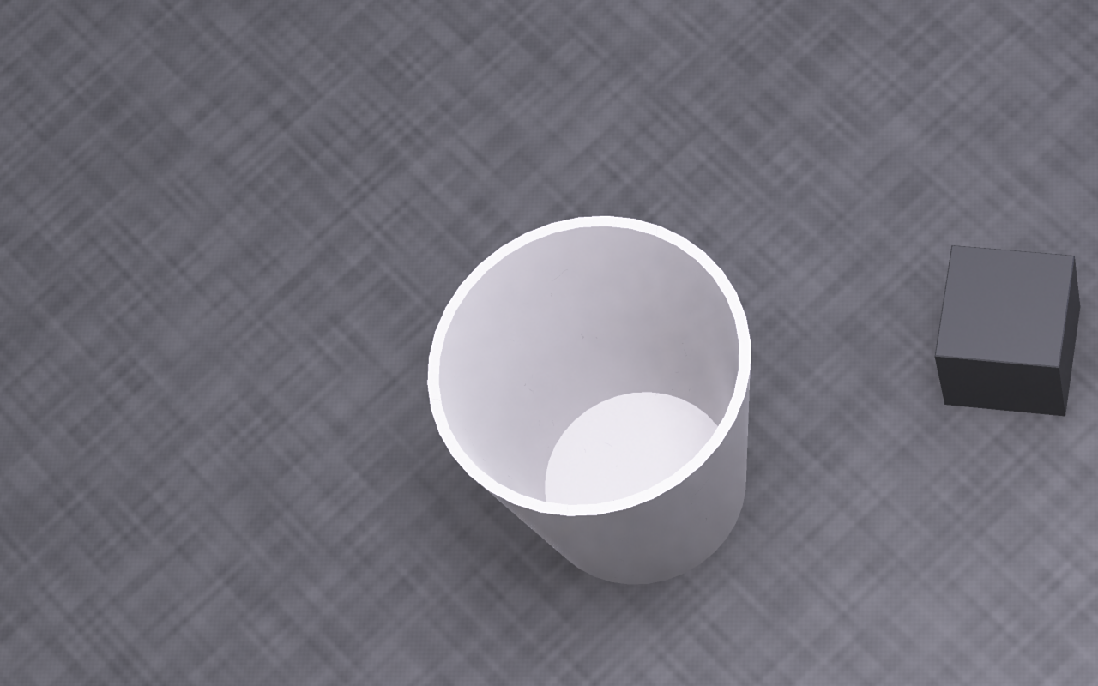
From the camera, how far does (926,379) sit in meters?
0.966

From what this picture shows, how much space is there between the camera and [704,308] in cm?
91.6

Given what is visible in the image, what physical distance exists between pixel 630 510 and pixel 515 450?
0.082m

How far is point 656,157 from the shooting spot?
1.013 m

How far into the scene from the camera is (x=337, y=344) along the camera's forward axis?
3.304 ft

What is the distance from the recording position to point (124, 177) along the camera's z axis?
3.431 ft

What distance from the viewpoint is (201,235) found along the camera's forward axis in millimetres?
1032

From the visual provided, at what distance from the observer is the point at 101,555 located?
0.993 m

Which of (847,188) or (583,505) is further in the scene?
(847,188)

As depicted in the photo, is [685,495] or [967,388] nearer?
[685,495]

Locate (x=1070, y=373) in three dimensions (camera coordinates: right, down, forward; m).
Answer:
(0.148, 0.009, 0.954)

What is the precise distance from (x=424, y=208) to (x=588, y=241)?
11.8 cm

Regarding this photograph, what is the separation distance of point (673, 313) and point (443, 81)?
0.473ft

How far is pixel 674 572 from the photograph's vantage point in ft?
3.118

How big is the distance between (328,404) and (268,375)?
0.87 inches

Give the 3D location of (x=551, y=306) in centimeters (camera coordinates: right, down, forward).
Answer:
(0.1, -1.0, 93.5)

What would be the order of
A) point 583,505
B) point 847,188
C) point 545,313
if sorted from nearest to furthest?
point 583,505
point 545,313
point 847,188
